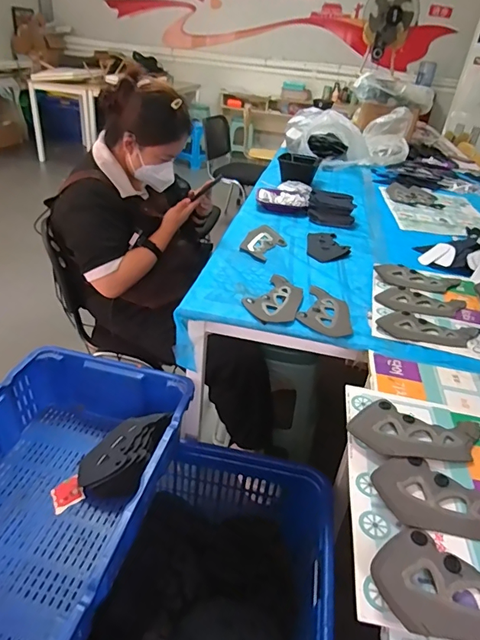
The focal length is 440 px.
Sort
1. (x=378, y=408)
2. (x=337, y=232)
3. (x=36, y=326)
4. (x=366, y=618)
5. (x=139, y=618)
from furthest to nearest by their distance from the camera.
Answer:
1. (x=36, y=326)
2. (x=337, y=232)
3. (x=139, y=618)
4. (x=378, y=408)
5. (x=366, y=618)

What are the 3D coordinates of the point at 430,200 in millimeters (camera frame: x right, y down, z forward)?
(877, -550, 2017)

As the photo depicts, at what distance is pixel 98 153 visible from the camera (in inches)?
49.33

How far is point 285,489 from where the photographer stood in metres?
1.147

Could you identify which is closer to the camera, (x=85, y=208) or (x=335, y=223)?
(x=85, y=208)

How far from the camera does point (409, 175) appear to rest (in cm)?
230.8

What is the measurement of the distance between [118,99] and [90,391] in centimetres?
79.5

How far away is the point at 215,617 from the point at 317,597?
0.887 feet

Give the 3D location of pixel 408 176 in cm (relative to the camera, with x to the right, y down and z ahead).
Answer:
(88.2, -75.4, 229.6)

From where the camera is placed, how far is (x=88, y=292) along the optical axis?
1.322m

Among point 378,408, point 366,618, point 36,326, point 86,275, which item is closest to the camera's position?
point 366,618

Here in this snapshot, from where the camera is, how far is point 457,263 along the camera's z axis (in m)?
1.315

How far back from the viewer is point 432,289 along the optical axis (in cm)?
118.6

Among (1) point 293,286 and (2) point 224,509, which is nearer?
(1) point 293,286

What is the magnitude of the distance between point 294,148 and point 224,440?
158.4cm

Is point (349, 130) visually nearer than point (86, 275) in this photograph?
No

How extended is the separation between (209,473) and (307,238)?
773mm

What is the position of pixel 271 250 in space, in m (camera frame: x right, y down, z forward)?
(0.095, -0.209, 1.309)

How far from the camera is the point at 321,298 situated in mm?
1076

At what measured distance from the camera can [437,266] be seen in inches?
51.88

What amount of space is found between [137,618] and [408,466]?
2.183ft

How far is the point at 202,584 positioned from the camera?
1.031 metres

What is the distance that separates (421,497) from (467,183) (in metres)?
2.229
